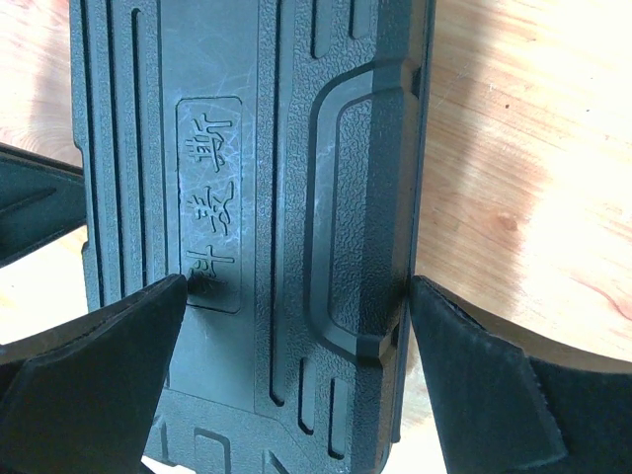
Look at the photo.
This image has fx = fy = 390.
### Please determine how far apart the spot at pixel (442, 217) and the spot at pixel (65, 313) are.
1) 0.12 meters
2) 0.08 meters
3) 0.18 meters
4) 0.27 meters
4

### Please determine how far apart the spot at pixel (210, 21) and the spot at pixel (250, 313) are.
1) 0.10 meters
2) 0.03 meters
3) 0.06 meters
1

### Please determine how far apart the spot at pixel (35, 372) and the spot at pixel (299, 43) are.
1) 0.11 meters
2) 0.24 meters
3) 0.02 meters
4) 0.05 meters
1

### is the spot at pixel (35, 372) further away than 0.03 meters from cam
1) No
2) Yes
2

### Let me know the depth of the spot at pixel (210, 21).
1) 0.13 meters
2) 0.05 meters
3) 0.08 meters
4) 0.21 meters
1

### Depth estimate for the spot at pixel (299, 43), please.
1) 0.08 meters
2) 0.12 meters
2

